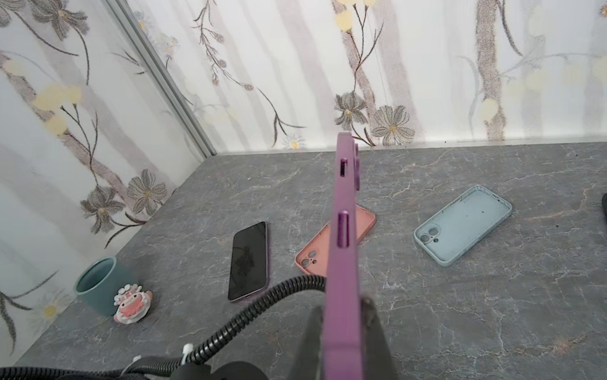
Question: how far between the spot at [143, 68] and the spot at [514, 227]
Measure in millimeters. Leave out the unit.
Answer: 921

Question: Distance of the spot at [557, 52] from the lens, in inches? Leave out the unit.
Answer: 18.6

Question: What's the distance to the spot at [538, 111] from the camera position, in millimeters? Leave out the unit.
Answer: 547

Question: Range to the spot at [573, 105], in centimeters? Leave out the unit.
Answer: 51.2

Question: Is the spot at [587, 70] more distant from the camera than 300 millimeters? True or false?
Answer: true

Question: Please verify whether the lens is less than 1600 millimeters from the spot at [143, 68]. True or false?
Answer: true

